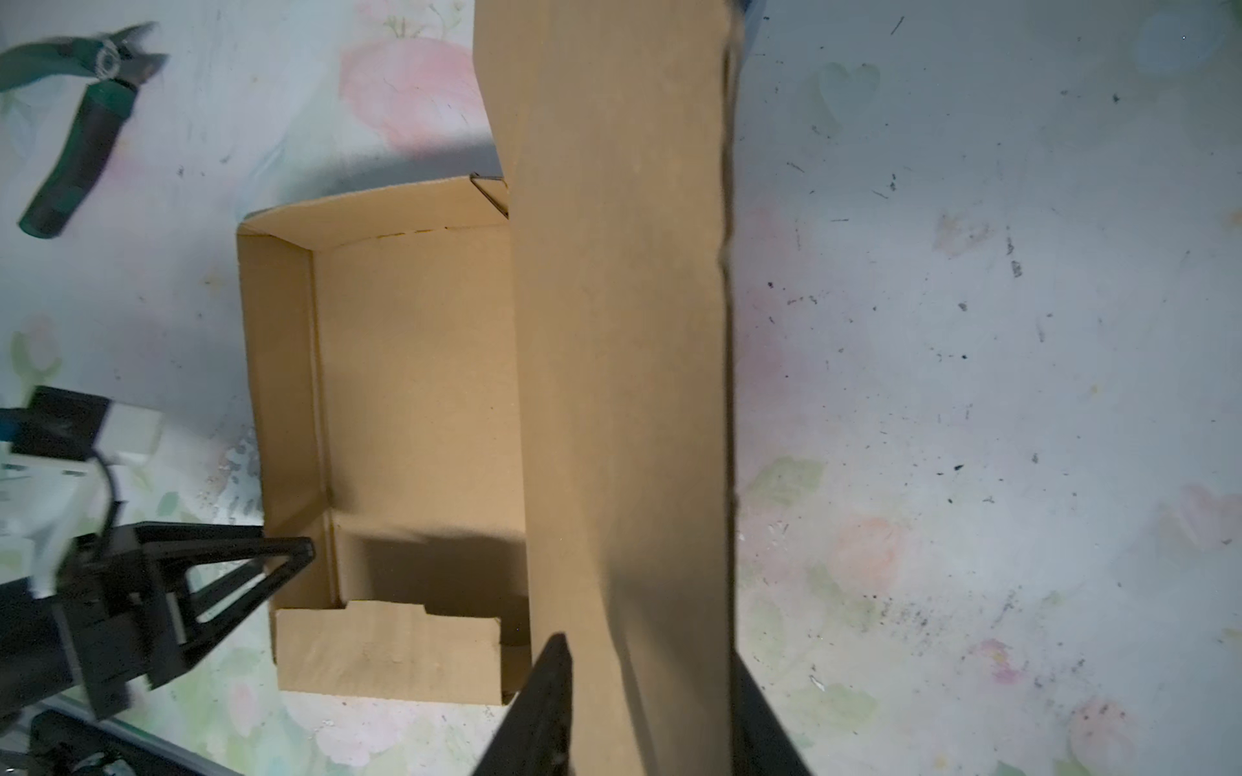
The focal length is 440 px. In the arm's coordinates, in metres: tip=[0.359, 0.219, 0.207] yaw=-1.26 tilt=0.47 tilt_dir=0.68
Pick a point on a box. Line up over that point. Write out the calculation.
Box: at (489, 330)
Where the gripper would land: (682, 477)
Error right in the picture ≈ -0.129 m
Error up in the picture ≈ 0.090 m
Picture right, in the arm's axes = (cos(yaw), sin(yaw)) = (cos(-1.26), sin(-1.26)) = (0.306, -0.952)
Picture up, in the arm's axes = (-sin(yaw), cos(yaw)) = (0.952, 0.306)
Move = error right · picture right + error up · picture up = -0.129 · (0.306, -0.952) + 0.090 · (0.952, 0.306) = (0.046, 0.150) m
Target = tip + move = (0.359, 0.219) + (0.046, 0.150) = (0.405, 0.369) m
Length of the move = √(0.046² + 0.150²) = 0.157 m
Lined up before the move (within 0.02 m)? 0.157 ≥ 0.02, so no
